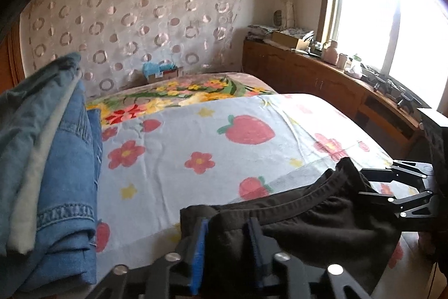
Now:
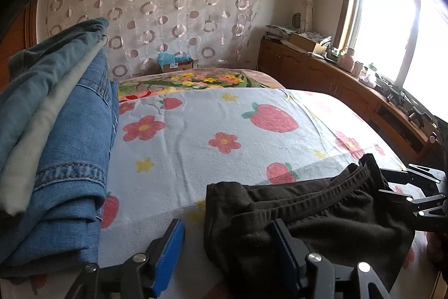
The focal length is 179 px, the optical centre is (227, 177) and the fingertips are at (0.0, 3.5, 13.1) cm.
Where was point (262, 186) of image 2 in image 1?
[234, 204]
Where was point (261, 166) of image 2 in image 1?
[235, 183]
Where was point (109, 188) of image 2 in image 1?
[100, 215]
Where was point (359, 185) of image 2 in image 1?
[334, 191]
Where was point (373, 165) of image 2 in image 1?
[351, 168]
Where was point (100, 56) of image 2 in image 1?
[76, 92]
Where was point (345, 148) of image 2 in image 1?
[324, 150]
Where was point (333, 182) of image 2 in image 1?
[306, 192]
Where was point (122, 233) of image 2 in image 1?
[114, 256]
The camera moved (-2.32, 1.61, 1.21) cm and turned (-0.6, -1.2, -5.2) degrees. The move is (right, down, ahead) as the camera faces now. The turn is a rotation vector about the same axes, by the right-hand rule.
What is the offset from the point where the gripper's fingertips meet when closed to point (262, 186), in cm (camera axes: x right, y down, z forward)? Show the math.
In image 1: (234, 204)
Lens distortion: small
Without the rotation = (234, 204) rotated by (0.6, 1.2, 5.2) degrees = (235, 203)
Shift in x = 235 - 262 = -27 px
Pixels from centre = 235 - 227 = 8 px
Depth = (focal length * move right - pixels from centre * move ahead) / shift = (179 * (-2.32) - 8 * 1.21) / (-27) = (-415.28 - 9.68) / (-27) = -424.96 / (-27) = 15.7 cm
Right of the camera = (x - centre x) * depth / focal length = (262 - 227) * 15.7 / 179 = 3.1 cm
Down from the camera = (y - centre y) * depth / focal length = (186 - 177) * 15.7 / 179 = 0.8 cm
Offset = (right, down, depth) - fingertips = (3.1, 0.8, 15.7) - (0.0, 3.5, 13.1) = (3.1, -2.7, 2.6) cm
Between the fingers? no
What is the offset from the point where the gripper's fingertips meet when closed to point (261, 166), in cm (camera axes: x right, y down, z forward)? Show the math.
In image 1: (235, 183)
Lens distortion: small
Without the rotation = (235, 183) rotated by (0.6, 1.2, 5.2) degrees = (238, 182)
Shift in x = 238 - 261 = -23 px
Pixels from centre = 238 - 227 = 11 px
Depth = (focal length * move right - pixels from centre * move ahead) / shift = (179 * (-2.32) - 11 * 1.21) / (-23) = (-415.28 - 13.31) / (-23) = -428.59 / (-23) = 18.6 cm
Right of the camera = (x - centre x) * depth / focal length = (261 - 227) * 18.6 / 179 = 3.5 cm
Down from the camera = (y - centre y) * depth / focal length = (166 - 177) * 18.6 / 179 = -1.1 cm
Offset = (right, down, depth) - fingertips = (3.5, -1.1, 18.6) - (0.0, 3.5, 13.1) = (3.5, -4.6, 5.5) cm
Between the fingers? no
